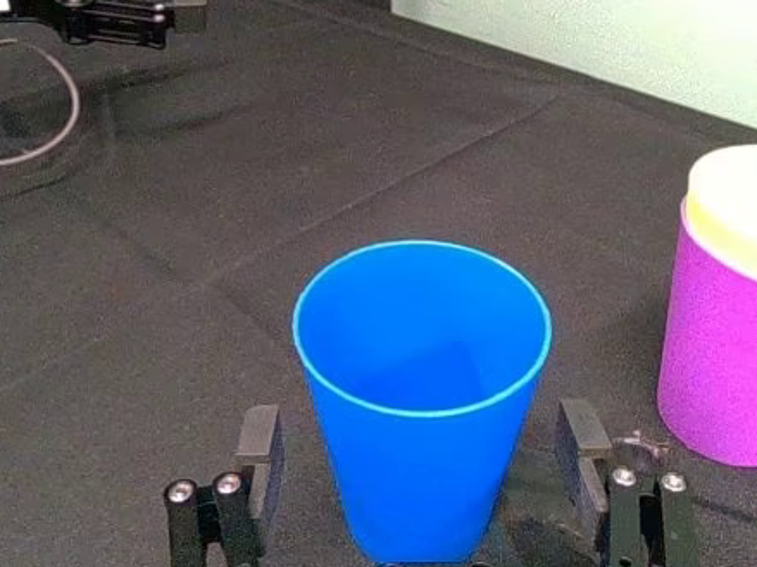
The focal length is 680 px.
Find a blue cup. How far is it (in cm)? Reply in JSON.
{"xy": [425, 340], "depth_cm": 21.1}
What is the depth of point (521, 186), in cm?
37.9
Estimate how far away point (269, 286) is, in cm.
30.7
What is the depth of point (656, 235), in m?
0.339
